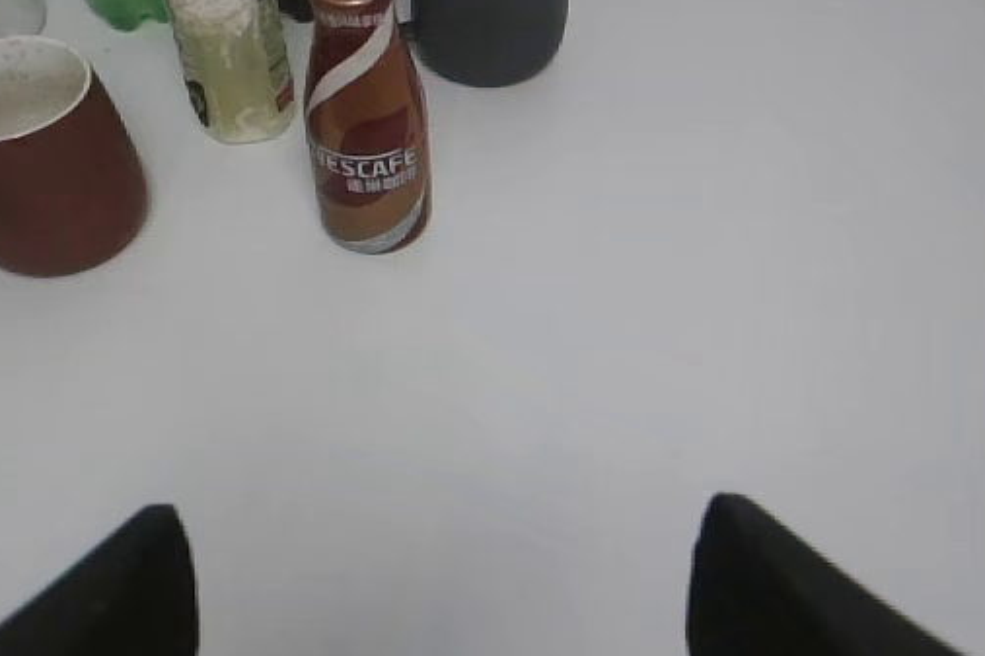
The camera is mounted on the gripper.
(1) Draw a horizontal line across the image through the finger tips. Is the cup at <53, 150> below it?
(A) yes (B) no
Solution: B
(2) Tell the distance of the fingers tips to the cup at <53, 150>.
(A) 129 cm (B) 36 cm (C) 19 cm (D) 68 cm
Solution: B
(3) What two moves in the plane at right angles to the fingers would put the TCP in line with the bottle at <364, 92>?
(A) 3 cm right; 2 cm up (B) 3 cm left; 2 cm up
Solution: B
